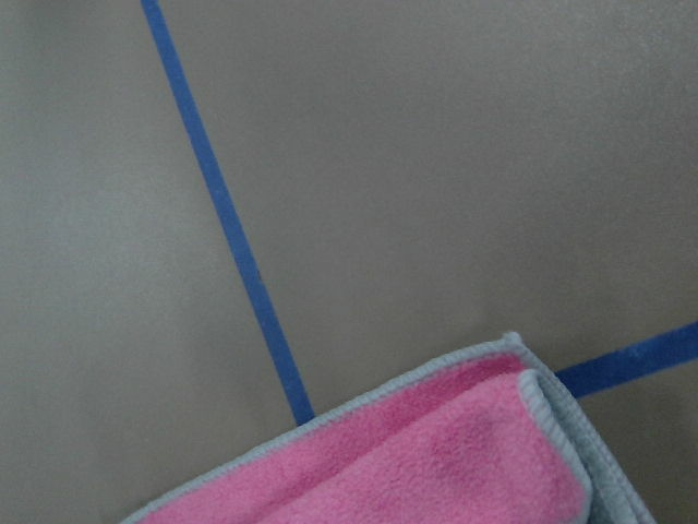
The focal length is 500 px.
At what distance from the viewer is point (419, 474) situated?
177 millimetres

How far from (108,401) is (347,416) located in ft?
0.477

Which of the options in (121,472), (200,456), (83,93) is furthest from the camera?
(83,93)

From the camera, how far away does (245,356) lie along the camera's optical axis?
0.227 meters

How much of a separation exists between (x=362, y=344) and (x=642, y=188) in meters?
0.112

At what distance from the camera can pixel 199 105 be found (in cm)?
24.4

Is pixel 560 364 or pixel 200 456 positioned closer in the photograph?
pixel 560 364

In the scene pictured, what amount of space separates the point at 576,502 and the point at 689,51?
0.460 feet

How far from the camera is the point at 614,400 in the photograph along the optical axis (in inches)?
6.33

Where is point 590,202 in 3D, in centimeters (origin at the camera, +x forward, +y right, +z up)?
(16.5, 7.9, 1.9)

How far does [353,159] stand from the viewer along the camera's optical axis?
0.205 meters

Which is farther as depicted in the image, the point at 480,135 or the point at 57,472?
the point at 57,472

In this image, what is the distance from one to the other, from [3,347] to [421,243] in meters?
0.279

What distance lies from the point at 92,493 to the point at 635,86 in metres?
0.315

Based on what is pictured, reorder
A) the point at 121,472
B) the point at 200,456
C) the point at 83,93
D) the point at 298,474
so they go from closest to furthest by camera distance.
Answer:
1. the point at 298,474
2. the point at 200,456
3. the point at 121,472
4. the point at 83,93

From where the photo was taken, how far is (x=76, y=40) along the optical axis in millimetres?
288

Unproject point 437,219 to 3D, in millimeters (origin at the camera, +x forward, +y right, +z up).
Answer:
(189, 33, 15)

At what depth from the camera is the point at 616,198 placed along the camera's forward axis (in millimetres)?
162

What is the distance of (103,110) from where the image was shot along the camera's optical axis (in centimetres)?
27.6

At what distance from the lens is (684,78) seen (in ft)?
0.507

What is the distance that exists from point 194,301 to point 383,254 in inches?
3.96

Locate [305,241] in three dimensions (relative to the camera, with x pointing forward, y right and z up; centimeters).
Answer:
(21.4, -1.9, 0.8)

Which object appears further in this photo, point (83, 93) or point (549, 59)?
point (83, 93)
